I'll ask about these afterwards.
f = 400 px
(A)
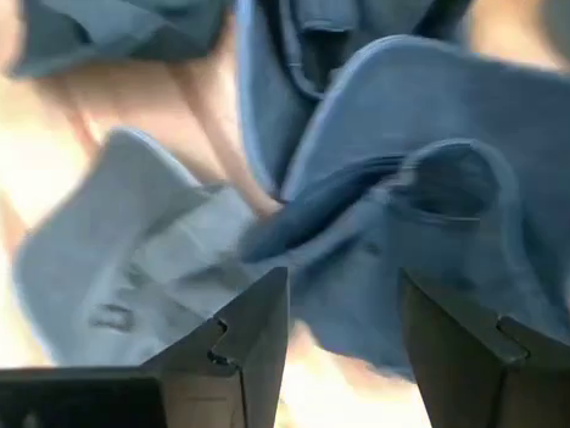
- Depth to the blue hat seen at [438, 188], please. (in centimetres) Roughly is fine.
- 25 cm
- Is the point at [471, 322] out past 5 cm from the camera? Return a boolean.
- true
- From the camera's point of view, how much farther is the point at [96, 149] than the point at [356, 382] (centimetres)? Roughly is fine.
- 9 cm
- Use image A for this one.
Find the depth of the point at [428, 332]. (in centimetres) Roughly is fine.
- 8 cm
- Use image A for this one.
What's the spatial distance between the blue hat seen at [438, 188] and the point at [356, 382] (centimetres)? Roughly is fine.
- 14 cm
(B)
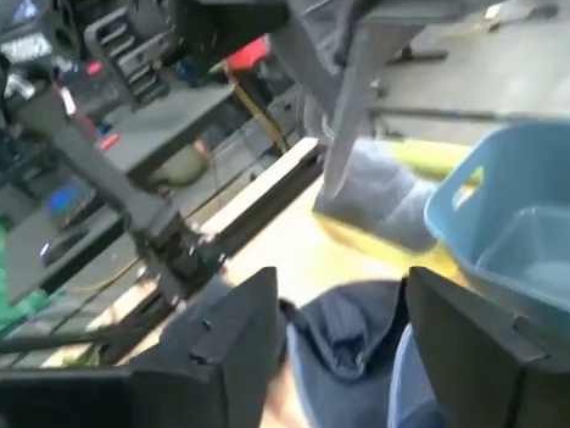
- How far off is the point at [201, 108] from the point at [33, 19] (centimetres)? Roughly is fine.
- 80 cm
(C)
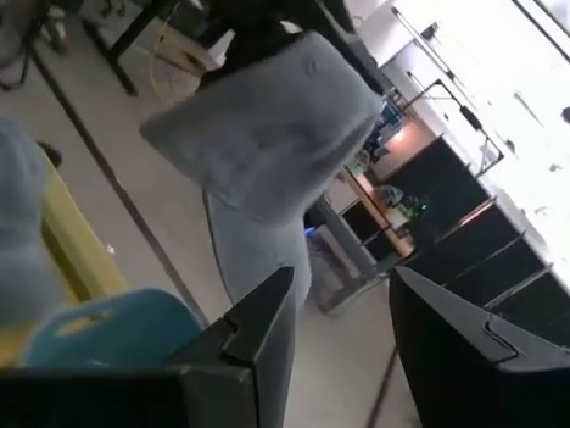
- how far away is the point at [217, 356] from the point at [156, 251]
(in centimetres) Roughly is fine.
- 220 cm
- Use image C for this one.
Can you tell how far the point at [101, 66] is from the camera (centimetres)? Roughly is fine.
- 306 cm
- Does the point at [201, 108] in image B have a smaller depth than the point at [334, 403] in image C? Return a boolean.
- true
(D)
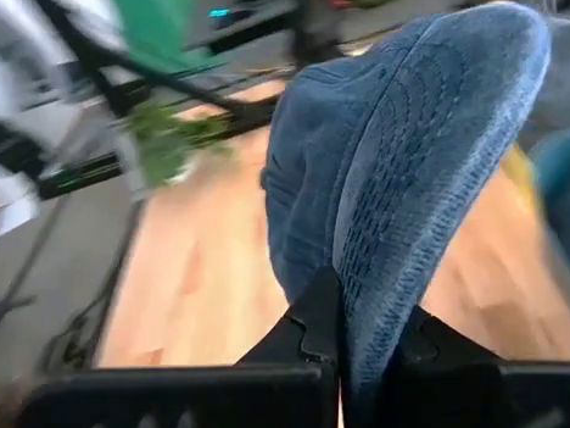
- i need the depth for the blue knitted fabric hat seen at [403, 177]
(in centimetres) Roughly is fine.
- 8 cm
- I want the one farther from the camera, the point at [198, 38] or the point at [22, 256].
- the point at [22, 256]
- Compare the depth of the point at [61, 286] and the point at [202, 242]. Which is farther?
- the point at [61, 286]
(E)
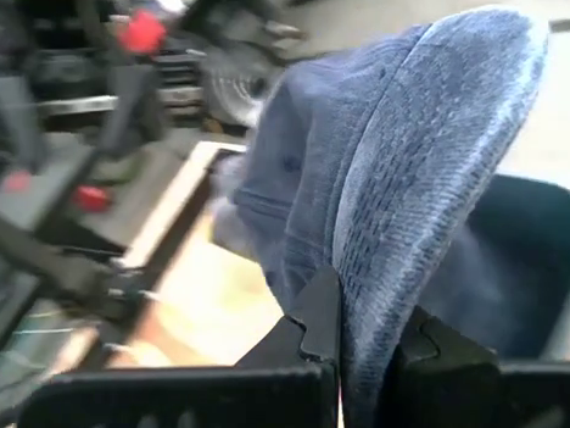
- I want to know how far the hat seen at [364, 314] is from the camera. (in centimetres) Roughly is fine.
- 7 cm
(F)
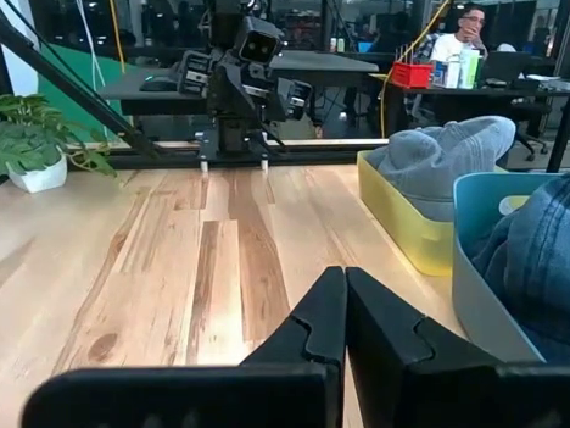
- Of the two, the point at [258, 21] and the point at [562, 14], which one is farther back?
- the point at [562, 14]
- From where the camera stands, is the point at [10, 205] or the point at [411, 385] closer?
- the point at [411, 385]
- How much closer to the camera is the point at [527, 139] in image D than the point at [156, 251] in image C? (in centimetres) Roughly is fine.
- 171 cm
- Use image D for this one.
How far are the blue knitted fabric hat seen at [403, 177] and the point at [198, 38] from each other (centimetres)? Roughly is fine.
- 116 cm
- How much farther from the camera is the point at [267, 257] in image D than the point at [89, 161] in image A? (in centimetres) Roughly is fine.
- 17 cm
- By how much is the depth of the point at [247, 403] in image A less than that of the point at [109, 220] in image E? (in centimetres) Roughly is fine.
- 347 cm
